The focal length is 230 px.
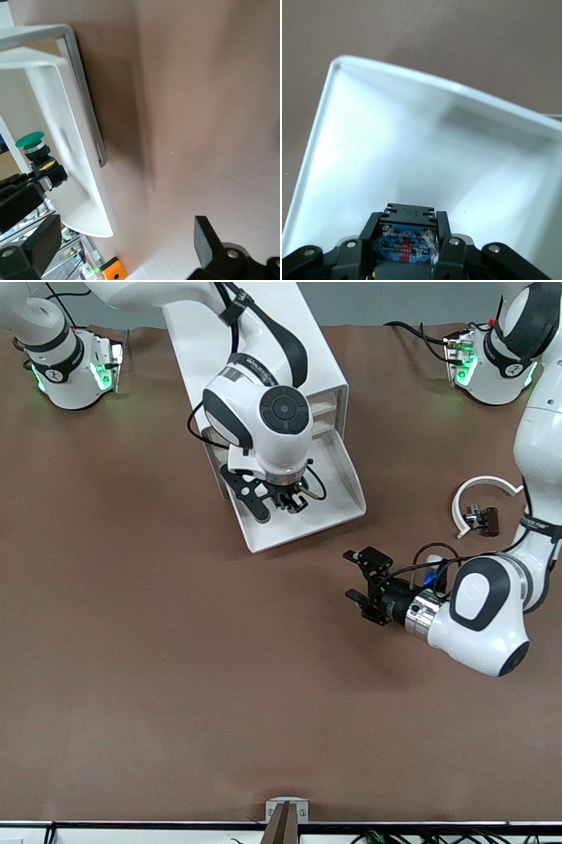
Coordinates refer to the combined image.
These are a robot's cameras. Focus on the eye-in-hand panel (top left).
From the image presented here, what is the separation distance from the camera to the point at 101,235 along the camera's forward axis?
334mm

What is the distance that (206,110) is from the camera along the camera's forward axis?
203mm

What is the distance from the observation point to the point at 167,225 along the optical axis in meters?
0.374

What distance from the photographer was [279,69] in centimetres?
14.0

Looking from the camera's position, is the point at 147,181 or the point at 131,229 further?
the point at 131,229

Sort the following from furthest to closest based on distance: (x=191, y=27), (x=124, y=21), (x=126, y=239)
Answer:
(x=126, y=239)
(x=124, y=21)
(x=191, y=27)

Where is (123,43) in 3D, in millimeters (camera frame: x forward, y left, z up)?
(268, 20, 114)

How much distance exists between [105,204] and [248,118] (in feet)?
0.674

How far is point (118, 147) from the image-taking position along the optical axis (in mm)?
416

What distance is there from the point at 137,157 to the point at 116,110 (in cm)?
8.3

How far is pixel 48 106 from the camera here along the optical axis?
379mm

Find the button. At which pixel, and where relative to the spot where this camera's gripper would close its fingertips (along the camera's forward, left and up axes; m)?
(35, 153), offset (0.180, 0.150, 0.044)

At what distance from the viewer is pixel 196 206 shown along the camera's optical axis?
279mm

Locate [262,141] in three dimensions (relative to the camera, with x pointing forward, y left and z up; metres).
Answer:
(0.169, -0.093, -0.001)

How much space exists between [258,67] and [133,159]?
0.261 metres

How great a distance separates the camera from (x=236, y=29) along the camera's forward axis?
15.2 cm

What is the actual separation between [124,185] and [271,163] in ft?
1.111

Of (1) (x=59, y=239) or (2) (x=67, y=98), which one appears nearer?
(1) (x=59, y=239)
